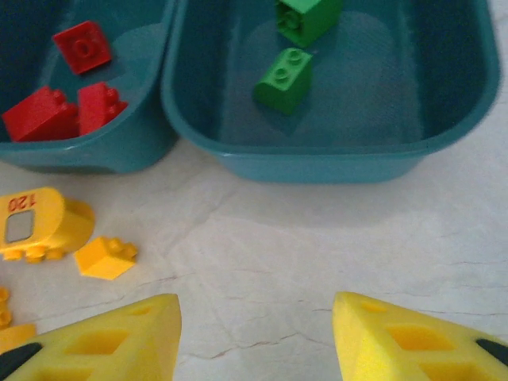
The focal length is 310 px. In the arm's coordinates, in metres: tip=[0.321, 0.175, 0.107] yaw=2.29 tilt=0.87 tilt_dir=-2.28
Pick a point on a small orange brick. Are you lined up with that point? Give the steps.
Small orange brick: pixel (105, 255)
Spot straight below the gripper: (281, 315)
Error right in the picture ≈ -0.096 m
Error up in the picture ≈ 0.031 m
Picture right, in the arm's axes = (cos(yaw), sin(yaw)) = (cos(2.29), sin(2.29)) = (-0.659, 0.752)
Picture up, in the arm's axes = (-sin(yaw), cos(yaw)) = (-0.752, -0.659)
Move = error right × picture right + error up × picture up = -0.096 × (-0.659, 0.752) + 0.031 × (-0.752, -0.659) = (0.040, -0.093) m
Target = tip + move = (0.321, 0.175) + (0.040, -0.093) = (0.361, 0.082) m
Distance to move = √(0.040² + (-0.093)²) = 0.101 m
Lined up (within 0.02 m)? 0.101 ≥ 0.02, so no
